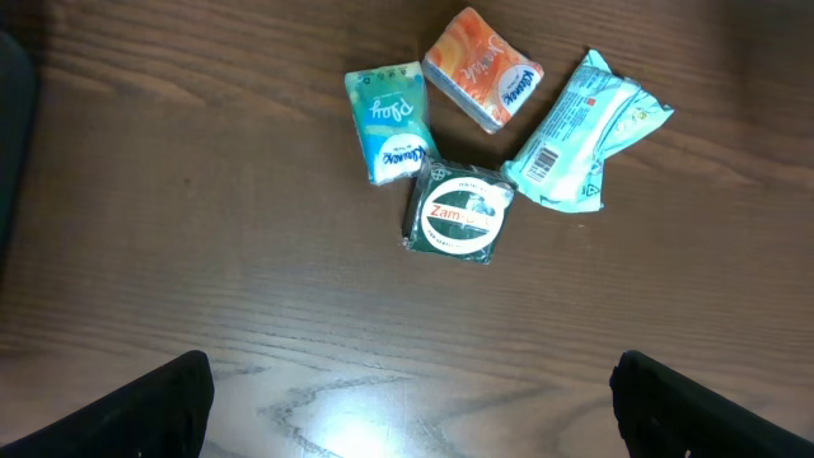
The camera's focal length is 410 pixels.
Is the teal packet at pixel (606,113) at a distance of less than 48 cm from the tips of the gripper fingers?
yes
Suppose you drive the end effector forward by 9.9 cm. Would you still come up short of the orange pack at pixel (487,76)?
yes
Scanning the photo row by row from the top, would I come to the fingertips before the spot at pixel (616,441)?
yes
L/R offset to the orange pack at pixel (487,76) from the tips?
right 5.3 cm
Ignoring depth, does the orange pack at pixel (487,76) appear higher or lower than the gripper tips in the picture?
higher
